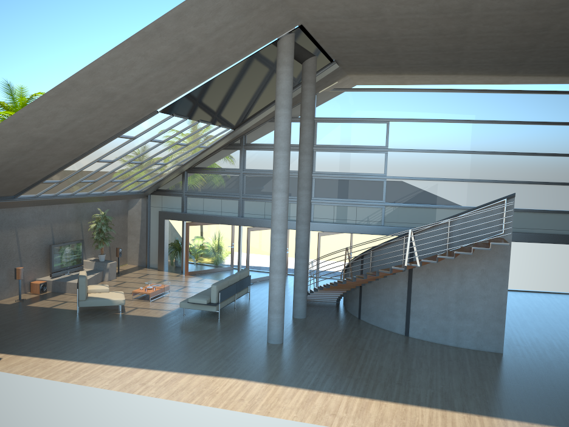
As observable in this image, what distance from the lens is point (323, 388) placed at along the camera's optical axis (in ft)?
32.3

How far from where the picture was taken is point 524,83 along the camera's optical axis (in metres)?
18.1

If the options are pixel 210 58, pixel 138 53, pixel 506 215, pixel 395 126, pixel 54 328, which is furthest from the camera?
pixel 395 126

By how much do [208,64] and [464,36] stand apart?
5.79m

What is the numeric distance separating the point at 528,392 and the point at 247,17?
28.7ft

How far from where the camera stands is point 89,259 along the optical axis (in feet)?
62.1

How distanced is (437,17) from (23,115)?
8.23 metres

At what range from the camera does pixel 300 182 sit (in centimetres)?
1428

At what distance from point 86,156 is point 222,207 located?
6.81 m

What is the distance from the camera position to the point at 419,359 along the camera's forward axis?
38.2 feet

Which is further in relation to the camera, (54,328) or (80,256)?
(80,256)

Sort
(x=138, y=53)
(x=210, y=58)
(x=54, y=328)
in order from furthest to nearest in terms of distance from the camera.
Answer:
(x=54, y=328)
(x=210, y=58)
(x=138, y=53)

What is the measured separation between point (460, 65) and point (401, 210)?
15.8ft

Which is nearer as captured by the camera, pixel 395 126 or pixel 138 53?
pixel 138 53

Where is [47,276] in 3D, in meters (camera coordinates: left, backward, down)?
(7.55, -17.03, 2.00)

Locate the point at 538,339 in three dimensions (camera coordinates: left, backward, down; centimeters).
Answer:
(-632, -1344, 314)

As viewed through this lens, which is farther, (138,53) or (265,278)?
(265,278)

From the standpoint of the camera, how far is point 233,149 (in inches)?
753

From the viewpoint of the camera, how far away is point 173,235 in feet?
75.8

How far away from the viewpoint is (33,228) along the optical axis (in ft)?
53.5

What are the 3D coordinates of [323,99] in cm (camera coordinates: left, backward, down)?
(-130, -1801, -379)

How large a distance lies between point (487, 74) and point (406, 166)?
12.1 feet

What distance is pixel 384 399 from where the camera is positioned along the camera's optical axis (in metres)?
9.48
